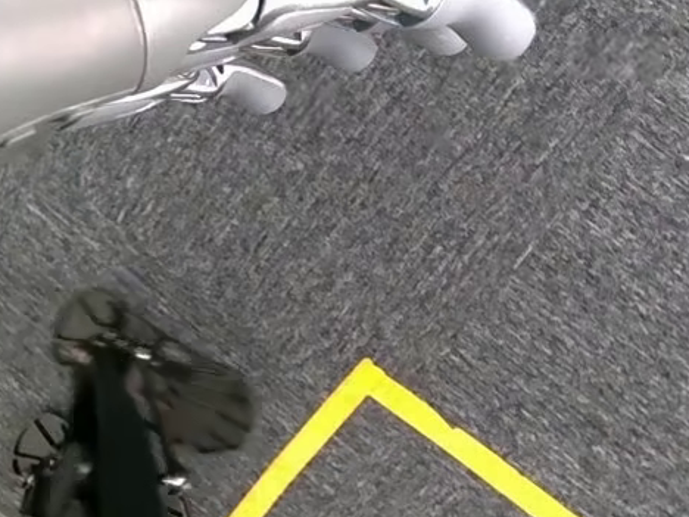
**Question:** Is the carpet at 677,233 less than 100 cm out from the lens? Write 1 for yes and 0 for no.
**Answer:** 1

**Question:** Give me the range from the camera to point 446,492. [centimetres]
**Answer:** 54.7 cm

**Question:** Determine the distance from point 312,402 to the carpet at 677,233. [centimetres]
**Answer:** 33.4 cm

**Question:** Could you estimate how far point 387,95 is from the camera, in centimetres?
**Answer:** 53.1 cm

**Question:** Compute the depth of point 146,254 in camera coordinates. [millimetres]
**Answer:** 564 mm

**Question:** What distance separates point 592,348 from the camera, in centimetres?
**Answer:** 52.7 cm

